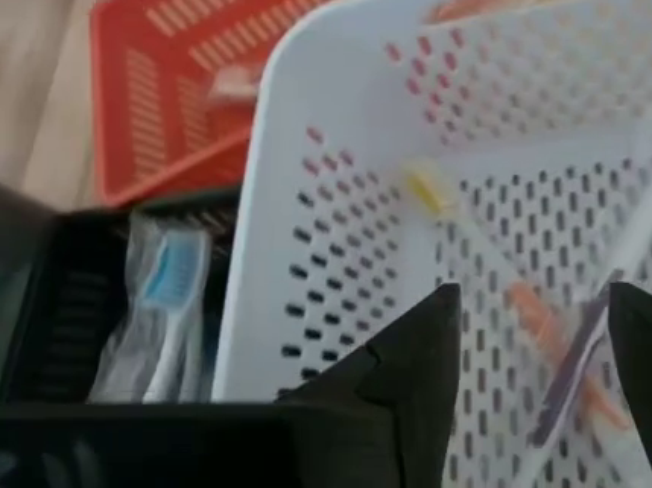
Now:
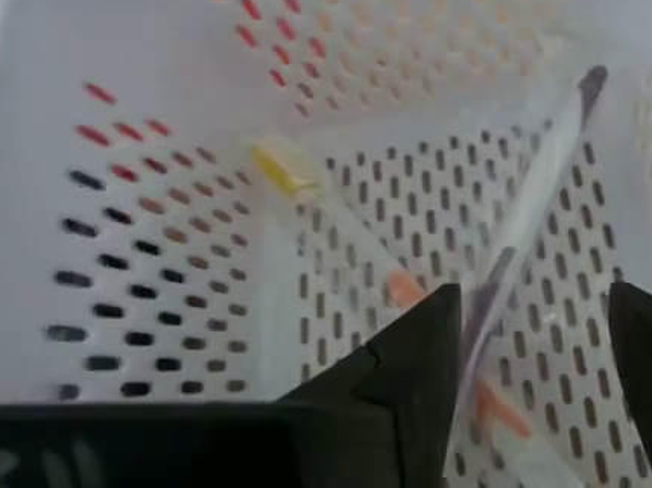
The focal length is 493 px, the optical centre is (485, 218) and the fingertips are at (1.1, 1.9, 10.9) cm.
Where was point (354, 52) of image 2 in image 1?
[494, 97]
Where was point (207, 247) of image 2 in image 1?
[372, 250]
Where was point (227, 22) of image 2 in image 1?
[398, 77]
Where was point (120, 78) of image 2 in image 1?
[328, 122]
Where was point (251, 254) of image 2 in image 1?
[399, 257]
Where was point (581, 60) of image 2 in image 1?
out of view
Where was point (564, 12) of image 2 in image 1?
out of view
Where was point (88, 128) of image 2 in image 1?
[307, 161]
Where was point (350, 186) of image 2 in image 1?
[479, 205]
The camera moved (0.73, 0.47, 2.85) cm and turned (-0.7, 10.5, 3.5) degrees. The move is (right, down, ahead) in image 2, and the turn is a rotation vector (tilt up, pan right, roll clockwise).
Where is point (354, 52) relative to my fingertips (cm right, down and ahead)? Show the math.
Same point in image 1: (494, 97)
Lens distortion: small
Without the rotation = (494, 97) rotated by (0.7, -10.5, -3.5) degrees = (395, 91)
Parallax in x = 395 − 354 = 41 px
Pixels from centre = 395 − 485 = -90 px
Depth = (focal length × move right − pixels from centre × move ahead) / parallax = (493 × 0.73 − (-90) × 2.85) / 41 = (359.89 − (-256.5)) / 41 = 616.39 / 41 = 15.0 cm
Right of the camera = (x − centre x) × depth / focal length = (354 − 485) × 15.0 / 493 = -4.0 cm
Down from the camera = (y − centre y) × depth / focal length = (52 − 218) × 15.0 / 493 = -5.1 cm
Offset = (right, down, depth) − fingertips = (-4.0, -5.1, 15.0) − (1.1, 1.9, 10.9) = (-5.1, -7.0, 4.1) cm
Is that point where the fingertips would close? no
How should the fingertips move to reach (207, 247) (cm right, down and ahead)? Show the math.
Same point in image 1: (372, 250)
Lens distortion: small
Without the rotation = (372, 250) rotated by (0.7, -10.5, -3.5) degrees = (274, 256)
Parallax in x = 274 − 207 = 67 px
Pixels from centre = 274 − 485 = -211 px
Depth = (focal length × move right − pixels from centre × move ahead) / parallax = (493 × 0.73 − (-211) × 2.85) / 67 = (359.89 − (-601.35)) / 67 = 961.24 / 67 = 14.3 cm
Right of the camera = (x − centre x) × depth / focal length = (207 − 485) × 14.3 / 493 = -8.1 cm
Down from the camera = (y − centre y) × depth / focal length = (247 − 218) × 14.3 / 493 = 0.8 cm
Offset = (right, down, depth) − fingertips = (-8.1, 0.8, 14.3) − (1.1, 1.9, 10.9) = (-9.2, -1.1, 3.4) cm
Is that point where the fingertips would close? no
